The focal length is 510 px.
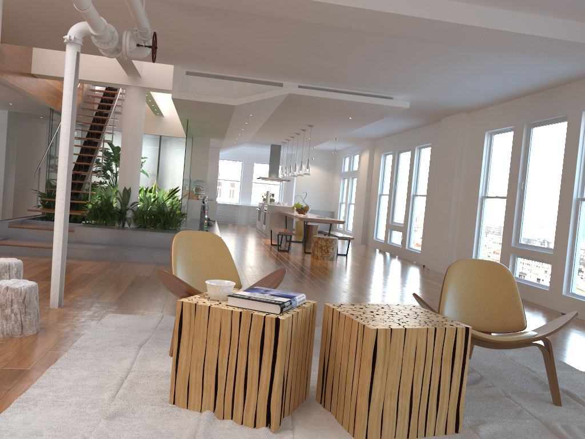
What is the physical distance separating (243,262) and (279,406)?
560cm

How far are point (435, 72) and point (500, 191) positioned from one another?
241 cm

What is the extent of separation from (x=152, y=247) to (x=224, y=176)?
9783mm

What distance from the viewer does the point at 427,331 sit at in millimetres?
2305

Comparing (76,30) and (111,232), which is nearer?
(76,30)

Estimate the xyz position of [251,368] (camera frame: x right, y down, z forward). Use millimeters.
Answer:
(-184, 672, 2279)

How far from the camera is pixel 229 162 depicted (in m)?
17.0

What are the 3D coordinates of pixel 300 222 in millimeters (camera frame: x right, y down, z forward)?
(235, 89, 14389)

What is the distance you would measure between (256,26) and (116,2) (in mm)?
1307

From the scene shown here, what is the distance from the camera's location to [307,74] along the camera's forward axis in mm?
6726

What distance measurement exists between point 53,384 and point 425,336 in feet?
6.11

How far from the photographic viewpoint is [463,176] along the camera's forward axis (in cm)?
841

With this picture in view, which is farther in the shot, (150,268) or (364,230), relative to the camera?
(364,230)

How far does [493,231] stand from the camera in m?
7.57

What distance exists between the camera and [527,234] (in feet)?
22.2

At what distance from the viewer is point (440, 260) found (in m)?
8.73

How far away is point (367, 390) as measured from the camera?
221cm

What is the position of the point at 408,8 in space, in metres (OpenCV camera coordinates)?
(0.95, -1.73, 4.16)

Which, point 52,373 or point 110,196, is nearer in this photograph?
point 52,373

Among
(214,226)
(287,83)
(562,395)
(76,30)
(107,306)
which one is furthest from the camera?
(214,226)

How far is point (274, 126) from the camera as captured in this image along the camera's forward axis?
10.7 m

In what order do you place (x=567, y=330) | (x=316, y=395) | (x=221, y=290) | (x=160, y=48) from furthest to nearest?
(x=160, y=48) → (x=567, y=330) → (x=316, y=395) → (x=221, y=290)

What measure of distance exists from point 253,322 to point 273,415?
1.38ft
